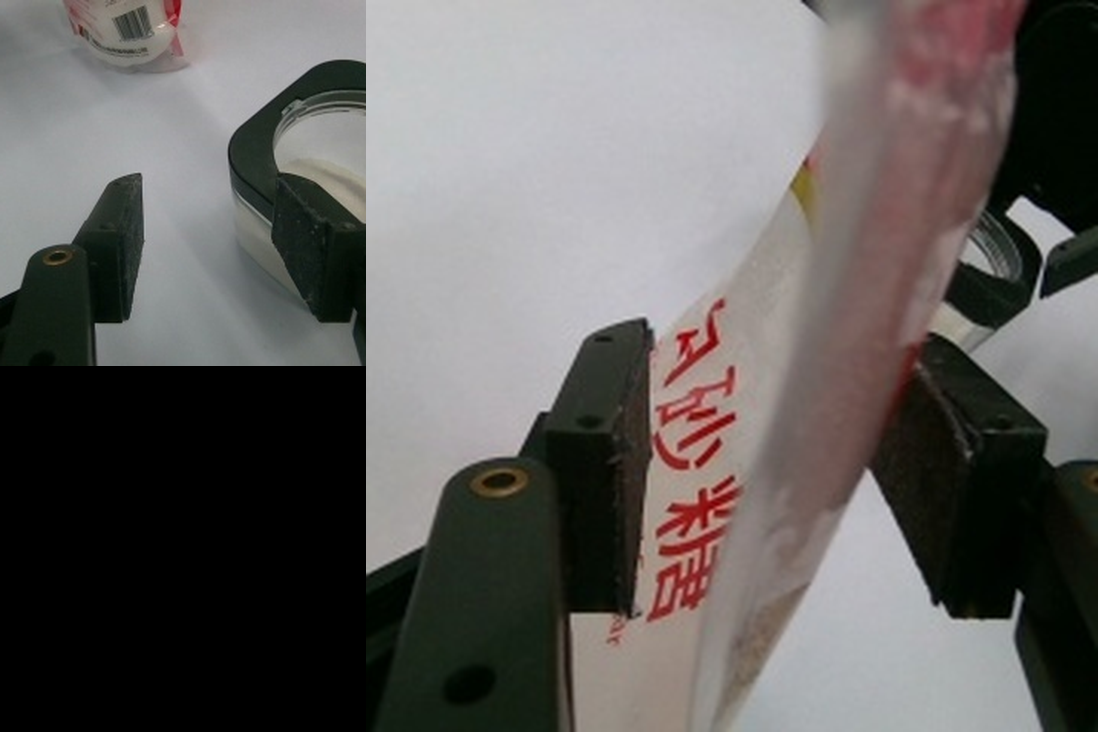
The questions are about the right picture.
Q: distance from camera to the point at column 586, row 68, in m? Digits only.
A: 0.373
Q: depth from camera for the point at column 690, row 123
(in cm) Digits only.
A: 39.0
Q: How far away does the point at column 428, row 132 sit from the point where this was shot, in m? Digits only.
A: 0.288
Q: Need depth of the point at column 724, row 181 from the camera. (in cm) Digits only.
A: 37.3
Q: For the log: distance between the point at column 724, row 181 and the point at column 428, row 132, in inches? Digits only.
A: 6.1
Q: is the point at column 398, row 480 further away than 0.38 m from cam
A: nope
